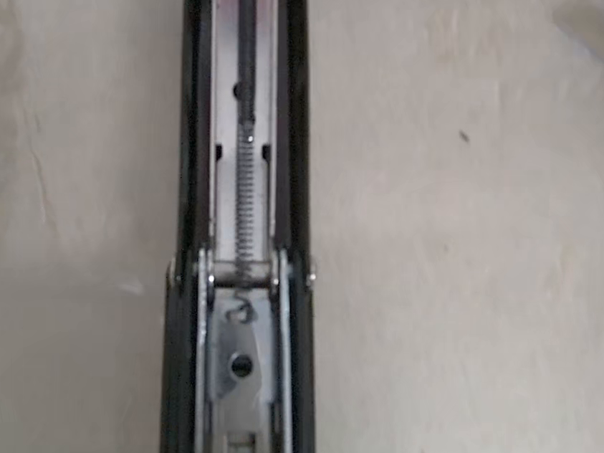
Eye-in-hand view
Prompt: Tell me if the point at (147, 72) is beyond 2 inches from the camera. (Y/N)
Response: Y.

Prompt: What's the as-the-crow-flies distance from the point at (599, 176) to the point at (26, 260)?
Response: Measured in 3D, the distance from the point at (599, 176) to the point at (26, 260) is 5.3 inches.

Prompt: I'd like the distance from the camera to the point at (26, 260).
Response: The depth of the point at (26, 260) is 4.1 inches.

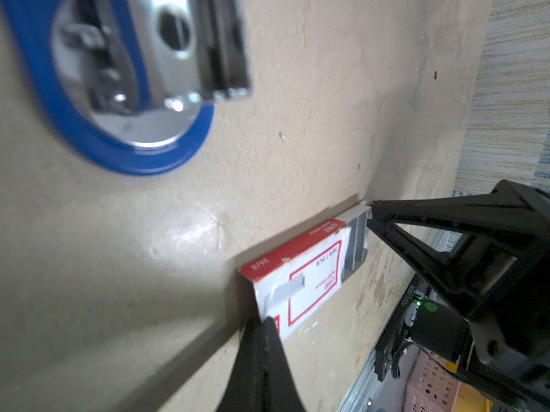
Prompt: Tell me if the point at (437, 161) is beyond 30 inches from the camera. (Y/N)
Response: N.

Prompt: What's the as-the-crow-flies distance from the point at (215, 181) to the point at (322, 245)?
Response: Measured in 3D, the distance from the point at (215, 181) to the point at (322, 245) is 2.5 inches.

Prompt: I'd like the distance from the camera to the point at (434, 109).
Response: The depth of the point at (434, 109) is 10.0 inches.

